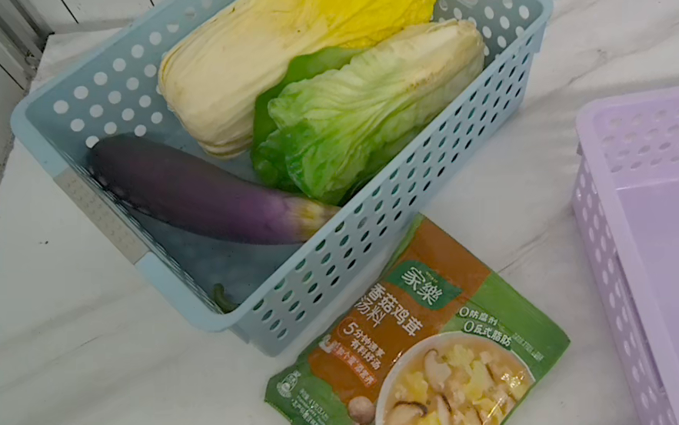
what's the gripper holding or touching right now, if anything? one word Nothing
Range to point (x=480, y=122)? 359 millimetres
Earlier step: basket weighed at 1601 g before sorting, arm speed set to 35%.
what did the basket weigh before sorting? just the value 1601 g
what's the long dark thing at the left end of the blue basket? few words a purple eggplant
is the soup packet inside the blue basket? No, it's lying on the surface outside the basket.
